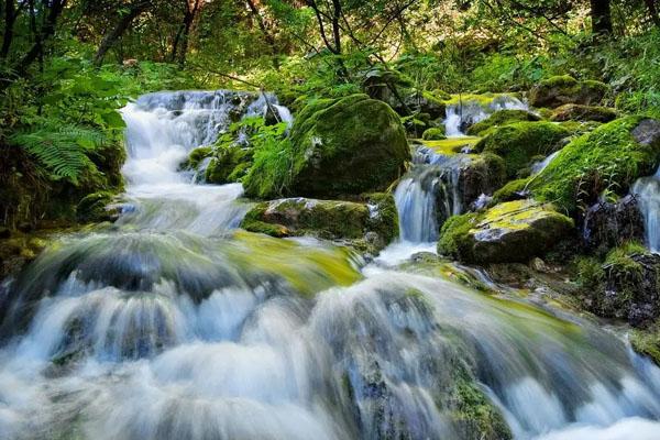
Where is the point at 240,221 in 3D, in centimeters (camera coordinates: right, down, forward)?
(-104, 2, 612)

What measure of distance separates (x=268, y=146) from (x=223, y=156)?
191 centimetres

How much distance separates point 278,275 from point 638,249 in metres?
3.07

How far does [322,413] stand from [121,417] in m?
1.02

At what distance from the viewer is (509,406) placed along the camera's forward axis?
307 cm

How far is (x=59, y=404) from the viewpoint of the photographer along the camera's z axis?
2.69m

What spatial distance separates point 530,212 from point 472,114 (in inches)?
244

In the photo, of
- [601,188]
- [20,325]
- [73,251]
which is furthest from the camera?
[601,188]

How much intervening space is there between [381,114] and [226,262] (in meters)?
3.48

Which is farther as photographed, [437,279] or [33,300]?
[437,279]

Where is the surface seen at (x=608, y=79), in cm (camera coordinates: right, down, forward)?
(566, -285, 1070)

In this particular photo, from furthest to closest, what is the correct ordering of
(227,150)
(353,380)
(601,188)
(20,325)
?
(227,150) → (601,188) → (20,325) → (353,380)

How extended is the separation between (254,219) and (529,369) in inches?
141

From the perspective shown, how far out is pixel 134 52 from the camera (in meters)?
15.8

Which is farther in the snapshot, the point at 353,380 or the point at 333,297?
the point at 333,297

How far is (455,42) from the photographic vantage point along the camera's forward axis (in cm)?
1608

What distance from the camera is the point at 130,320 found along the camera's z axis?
336 centimetres

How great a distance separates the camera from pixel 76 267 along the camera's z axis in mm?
3896

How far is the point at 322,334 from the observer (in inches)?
133

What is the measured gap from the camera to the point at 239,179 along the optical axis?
26.7 feet

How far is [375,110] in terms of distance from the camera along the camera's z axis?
6957 mm

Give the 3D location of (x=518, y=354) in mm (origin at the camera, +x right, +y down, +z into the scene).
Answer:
(1220, 872, 3408)

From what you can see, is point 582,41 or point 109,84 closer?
point 109,84
